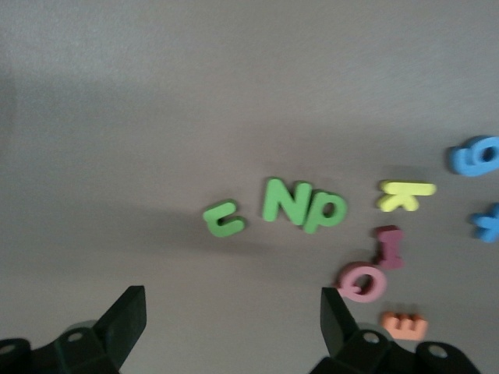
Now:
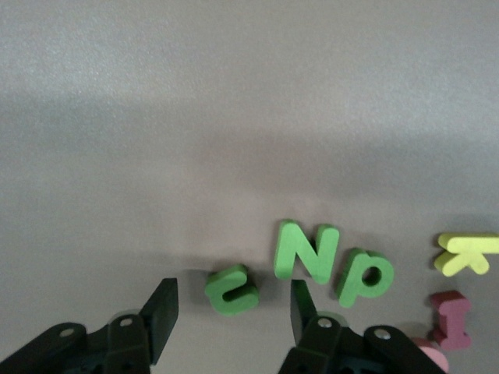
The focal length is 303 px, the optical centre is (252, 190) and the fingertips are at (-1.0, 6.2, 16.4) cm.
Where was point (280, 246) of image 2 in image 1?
[267, 197]
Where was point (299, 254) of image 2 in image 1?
[282, 203]
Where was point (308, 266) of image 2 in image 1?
[288, 212]
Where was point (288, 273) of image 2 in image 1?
[272, 217]
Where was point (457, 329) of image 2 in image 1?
[393, 254]
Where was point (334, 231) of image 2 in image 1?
[308, 185]
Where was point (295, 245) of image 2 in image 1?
[279, 196]
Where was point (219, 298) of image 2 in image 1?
[214, 223]
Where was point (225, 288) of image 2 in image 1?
[219, 215]
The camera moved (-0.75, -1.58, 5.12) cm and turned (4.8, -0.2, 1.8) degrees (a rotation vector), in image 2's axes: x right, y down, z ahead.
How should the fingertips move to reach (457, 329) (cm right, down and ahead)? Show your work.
Match in image 1: (393, 254)
Lens distortion: small
With the camera's turn undone = (393, 254) rotated by (-4.8, 0.2, -1.8) degrees = (400, 277)
Disparity in x = 400 - 457 = -57 px
Pixels from centre = 400 - 252 = 148 px
Depth = (focal length × move right - pixels from centre × move ahead) / disparity = (303 × (-0.75) - 148 × 5.12) / (-57) = (-227.25 - 757.76) / (-57) = -985.01 / (-57) = 17.3 cm
Right of the camera ≈ 11.9 cm
Down from the camera ≈ 8.1 cm
Offset = (right, down, depth) - fingertips = (11.9, 8.1, 17.3) - (-1.0, 6.2, 16.4) = (12.9, 1.9, 0.9) cm
Between the fingers? no
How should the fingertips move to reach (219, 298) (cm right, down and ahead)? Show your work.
Match in image 1: (214, 223)
Lens distortion: small
With the camera's turn undone = (214, 223) rotated by (-4.8, 0.2, -1.8) degrees = (216, 250)
Disparity in y = 250 - 298 = -48 px
Pixels from centre = 250 - 190 = 60 px
Depth = (focal length × move down - pixels from centre × move ahead) / disparity = (303 × (-1.58) - 60 × 5.12) / (-48) = (-478.74 - 307.2) / (-48) = -785.94 / (-48) = 16.4 cm
Right of the camera = (x - centre x) × depth / focal length = (219 - 252) × 16.4 / 303 = -1.8 cm
Down from the camera = (y - centre y) × depth / focal length = (298 - 190) × 16.4 / 303 = 5.8 cm
Offset = (right, down, depth) - fingertips = (-1.8, 5.8, 16.4) - (-1.0, 6.2, 16.4) = (-0.8, -0.4, 0.0) cm
Between the fingers? yes
